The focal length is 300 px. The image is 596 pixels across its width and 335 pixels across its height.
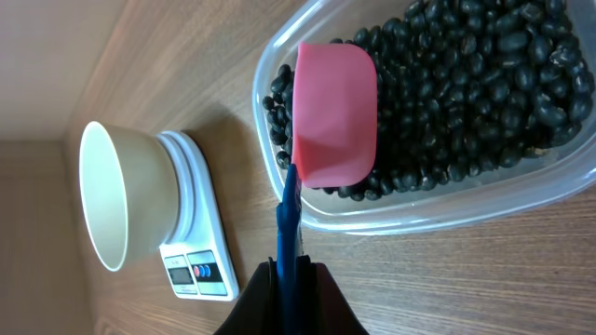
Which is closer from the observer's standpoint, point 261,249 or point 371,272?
point 371,272

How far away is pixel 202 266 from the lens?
0.358 meters

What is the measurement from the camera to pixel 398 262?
0.693ft

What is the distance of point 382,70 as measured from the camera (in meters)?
0.168

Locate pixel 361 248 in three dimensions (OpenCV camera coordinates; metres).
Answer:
(0.051, 0.063, 0.230)

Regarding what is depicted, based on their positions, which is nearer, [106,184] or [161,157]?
[161,157]

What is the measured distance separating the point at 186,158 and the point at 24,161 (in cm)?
85.8

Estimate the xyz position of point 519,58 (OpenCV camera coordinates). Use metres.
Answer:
(0.098, -0.048, 0.131)

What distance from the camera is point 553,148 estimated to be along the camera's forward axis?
12.2cm

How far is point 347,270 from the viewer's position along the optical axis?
0.789ft

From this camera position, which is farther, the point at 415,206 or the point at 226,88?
the point at 226,88

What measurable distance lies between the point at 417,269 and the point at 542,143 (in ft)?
0.367

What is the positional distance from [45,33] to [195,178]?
0.433 metres

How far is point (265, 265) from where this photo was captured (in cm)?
8.7

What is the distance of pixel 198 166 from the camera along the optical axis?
34.6cm

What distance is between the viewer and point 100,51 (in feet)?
1.946

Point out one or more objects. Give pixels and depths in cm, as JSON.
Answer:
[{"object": "pink scoop", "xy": [332, 111], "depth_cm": 12.7}]

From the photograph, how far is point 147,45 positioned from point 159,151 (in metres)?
0.214
